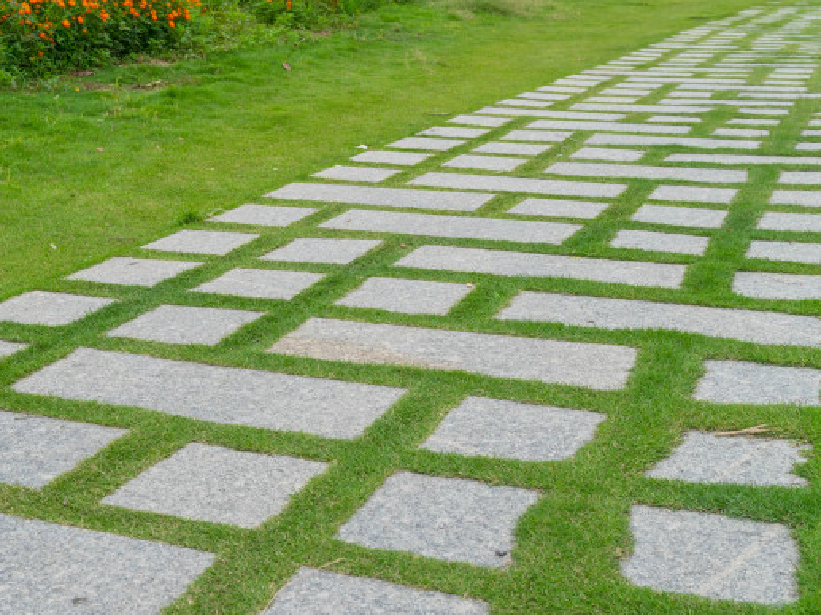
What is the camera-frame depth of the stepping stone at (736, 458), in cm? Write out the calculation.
Edges: (646, 472), (806, 483)
True size across the view: about 35.7 cm
Size in pixels = sqrt((806 - 646)^2 + (483 - 472)^2) = 160 px
Focal length: about 1010 px
Depth = focal length * true size / size in pixels = 1010 * 35.7 / 160 = 225.4 cm
